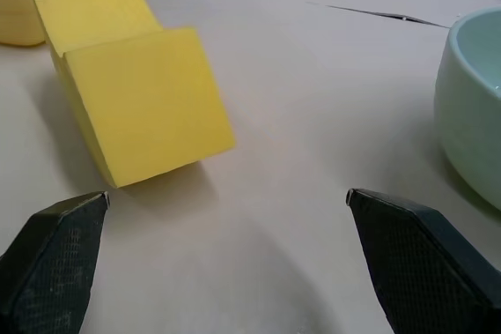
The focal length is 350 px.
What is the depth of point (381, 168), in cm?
17.2
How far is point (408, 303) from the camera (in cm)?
7.2
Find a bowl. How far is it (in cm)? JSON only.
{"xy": [475, 97], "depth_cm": 12.3}
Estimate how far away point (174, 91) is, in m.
0.123
